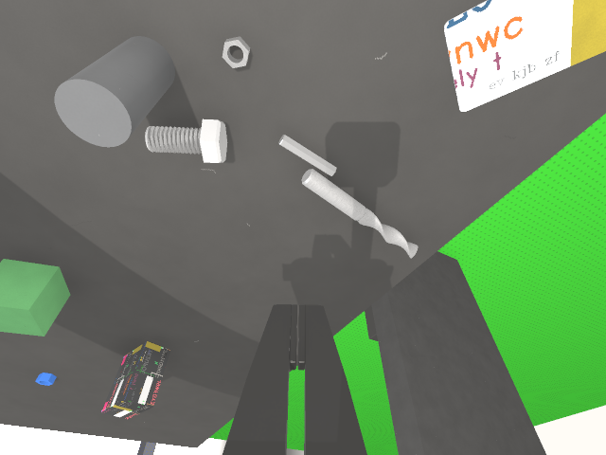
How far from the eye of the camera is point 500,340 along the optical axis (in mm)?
2314

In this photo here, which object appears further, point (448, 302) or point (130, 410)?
point (448, 302)

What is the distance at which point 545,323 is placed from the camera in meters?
2.153

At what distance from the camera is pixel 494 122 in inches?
8.03

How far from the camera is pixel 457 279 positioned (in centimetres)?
156.6

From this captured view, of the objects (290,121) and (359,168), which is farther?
(359,168)

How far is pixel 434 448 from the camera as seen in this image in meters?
0.881

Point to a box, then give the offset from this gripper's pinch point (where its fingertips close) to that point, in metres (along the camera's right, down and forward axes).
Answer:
[137,381], offset (-0.186, 0.144, 0.242)

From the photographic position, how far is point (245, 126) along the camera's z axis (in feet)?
0.674

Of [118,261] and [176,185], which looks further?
[118,261]

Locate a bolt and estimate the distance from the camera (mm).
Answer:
[190,140], 193 mm

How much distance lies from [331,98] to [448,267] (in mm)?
1592

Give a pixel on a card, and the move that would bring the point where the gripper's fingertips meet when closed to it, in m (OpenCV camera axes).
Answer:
[520, 44], offset (0.118, -0.129, 0.048)

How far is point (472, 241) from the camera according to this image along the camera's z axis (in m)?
1.610

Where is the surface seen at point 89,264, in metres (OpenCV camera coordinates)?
(-0.198, 0.035, 0.299)

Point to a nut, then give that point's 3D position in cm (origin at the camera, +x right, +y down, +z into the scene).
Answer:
[229,57], at (-3.9, -9.1, 17.3)

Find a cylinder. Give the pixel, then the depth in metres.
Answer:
(115,92), 0.129 metres

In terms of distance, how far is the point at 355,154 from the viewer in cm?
21.9

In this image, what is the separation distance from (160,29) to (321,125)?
3.99 inches

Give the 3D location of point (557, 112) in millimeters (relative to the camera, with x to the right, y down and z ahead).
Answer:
(157, -71, 199)

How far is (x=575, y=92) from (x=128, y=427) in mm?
828

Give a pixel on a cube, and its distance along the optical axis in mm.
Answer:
(30,297), 275 mm

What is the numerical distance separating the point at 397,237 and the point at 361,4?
0.537ft
